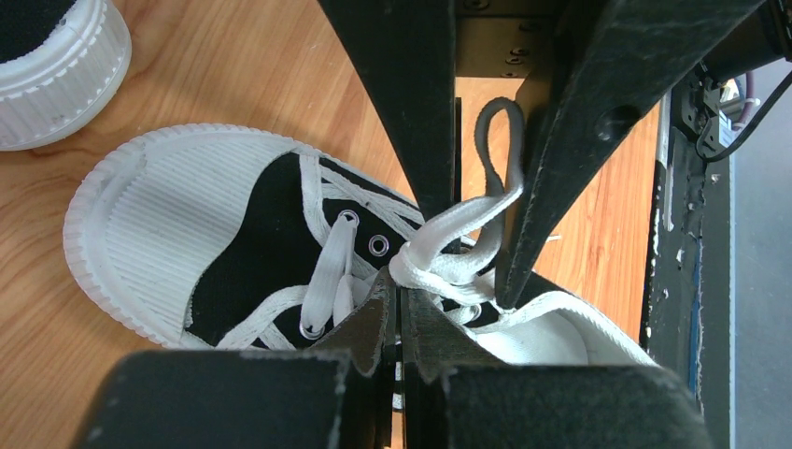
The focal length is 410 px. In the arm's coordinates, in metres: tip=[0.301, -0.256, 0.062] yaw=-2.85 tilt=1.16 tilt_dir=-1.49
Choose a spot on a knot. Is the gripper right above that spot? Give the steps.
Knot: pixel (412, 269)
Spot straight below the gripper: (399, 275)
Offset right in the picture ≈ -0.012 m (measured parallel to the ground, though from here the point appears right of the landing spot)
Offset up in the picture ≈ -0.003 m
Picture right, in the arm's axes = (cos(yaw), sin(yaw)) = (cos(-2.85), sin(-2.85)) = (-0.958, -0.287)
Picture up, in the arm's axes = (-sin(yaw), cos(yaw)) = (0.287, -0.958)
Move = offset right × picture right + offset up × picture up = -0.012 × (-0.958, -0.287) + (-0.003) × (0.287, -0.958) = (0.011, 0.006) m
Goal = tip + move = (0.301, -0.256) + (0.011, 0.006) = (0.312, -0.250) m
Length of the move = √(0.011² + 0.006²) = 0.013 m
Lined up (within 0.02 m)? 0.013 < 0.02, so yes
